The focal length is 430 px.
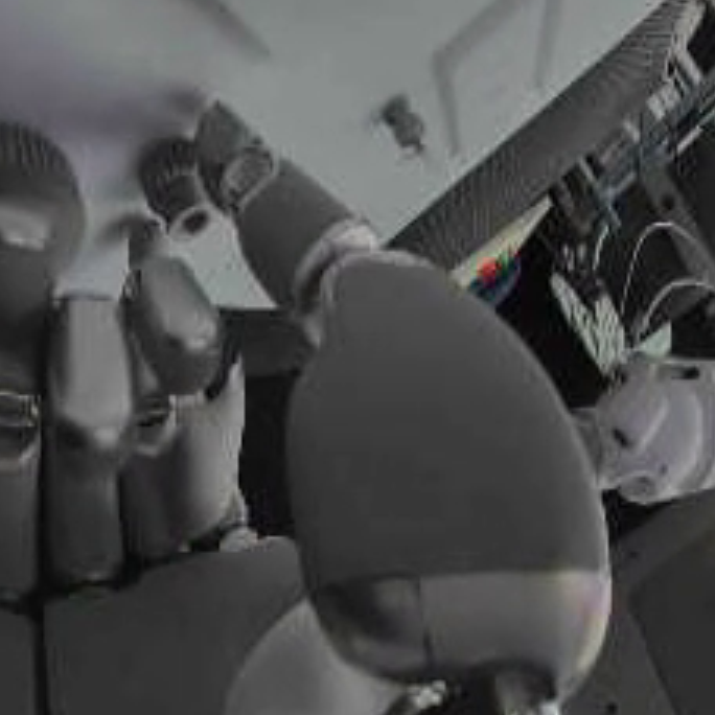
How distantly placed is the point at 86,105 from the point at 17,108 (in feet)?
0.057

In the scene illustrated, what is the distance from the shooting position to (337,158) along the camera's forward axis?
6.99 inches

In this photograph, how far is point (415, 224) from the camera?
0.355m

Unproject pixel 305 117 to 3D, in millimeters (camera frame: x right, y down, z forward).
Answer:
(-17, -69, 140)

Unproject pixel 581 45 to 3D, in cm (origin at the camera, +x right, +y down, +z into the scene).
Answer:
(15.3, -15.2, 22.7)

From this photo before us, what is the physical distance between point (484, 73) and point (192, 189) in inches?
5.68

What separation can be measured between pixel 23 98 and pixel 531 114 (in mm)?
318

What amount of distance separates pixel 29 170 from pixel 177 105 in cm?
4.4

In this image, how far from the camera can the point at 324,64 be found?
0.120 meters

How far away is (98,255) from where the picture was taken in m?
0.129

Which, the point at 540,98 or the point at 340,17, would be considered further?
the point at 540,98

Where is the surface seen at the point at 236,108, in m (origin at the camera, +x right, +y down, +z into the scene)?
(-0.035, -0.060, 0.114)

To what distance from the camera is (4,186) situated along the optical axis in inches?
2.57

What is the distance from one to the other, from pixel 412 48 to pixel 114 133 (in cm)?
10.9

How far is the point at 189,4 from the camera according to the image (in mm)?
75

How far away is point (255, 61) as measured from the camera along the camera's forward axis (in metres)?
0.103

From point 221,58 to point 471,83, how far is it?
0.419 feet

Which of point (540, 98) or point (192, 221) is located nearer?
point (192, 221)

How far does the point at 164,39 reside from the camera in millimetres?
79

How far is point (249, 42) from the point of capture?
0.314 ft
